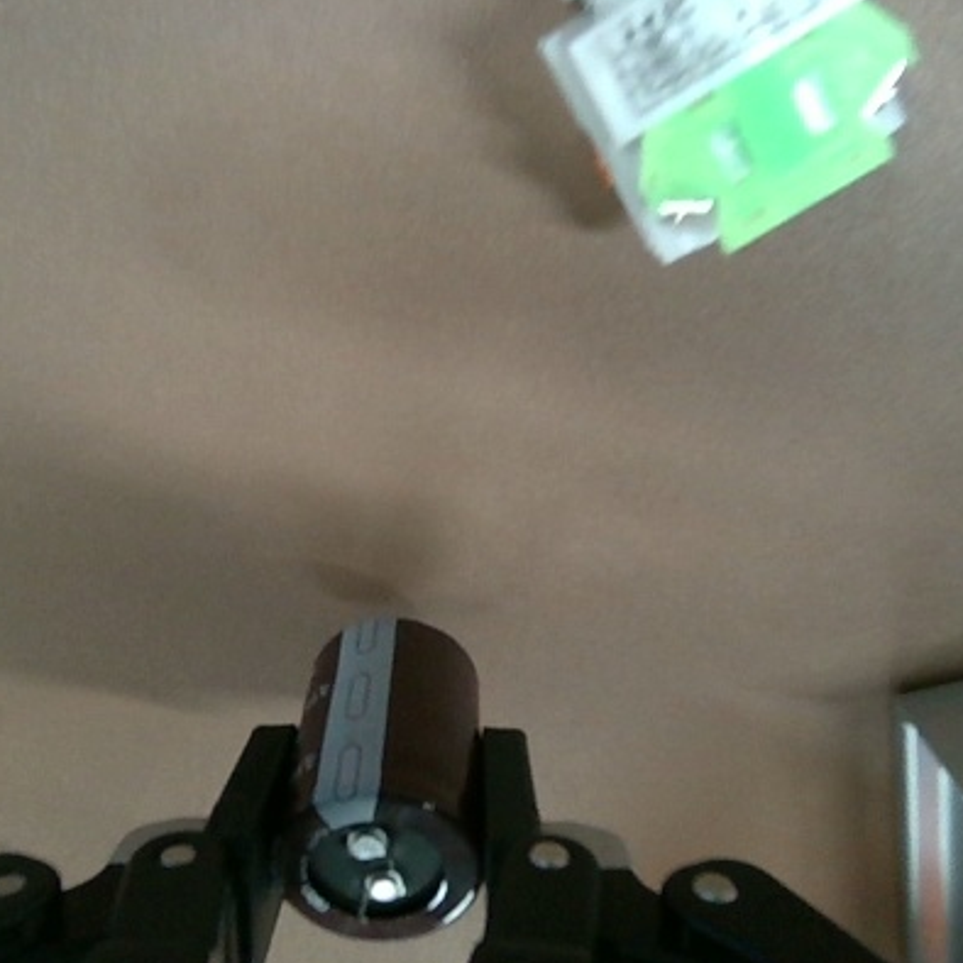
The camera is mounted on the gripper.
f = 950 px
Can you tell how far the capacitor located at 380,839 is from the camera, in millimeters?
around 130 millimeters

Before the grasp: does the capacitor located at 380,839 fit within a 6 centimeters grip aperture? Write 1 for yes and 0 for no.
1

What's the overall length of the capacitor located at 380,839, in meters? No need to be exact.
around 0.05 meters

